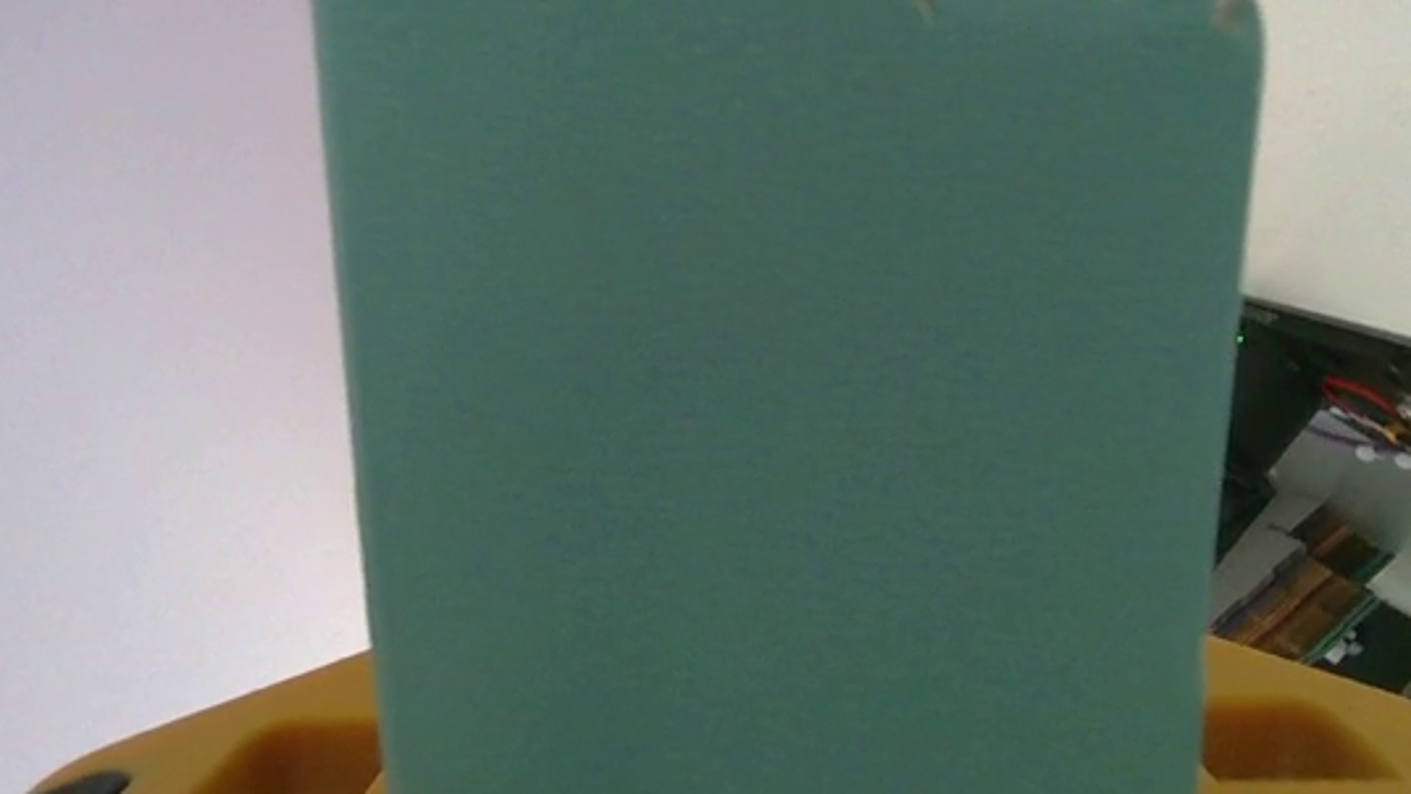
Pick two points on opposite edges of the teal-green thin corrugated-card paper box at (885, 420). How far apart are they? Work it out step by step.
Real size ≈ 4.4 cm
Opposite edges: (353, 420), (1225, 420)
Size in the image = 1225 − 353 = 872 px
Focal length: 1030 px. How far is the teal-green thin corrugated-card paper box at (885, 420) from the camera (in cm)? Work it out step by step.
Depth = focal length × real size / size in the image = 1030 × 4.4 / 872 = 5.2 cm
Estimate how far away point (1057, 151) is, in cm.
4.9
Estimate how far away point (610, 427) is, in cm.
5.1
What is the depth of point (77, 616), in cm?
65.9
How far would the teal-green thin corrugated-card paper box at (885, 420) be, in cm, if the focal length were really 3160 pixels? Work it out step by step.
Depth = focal length × real size / size in the image = 3160 × 4.4 / 872 = 15.9 cm
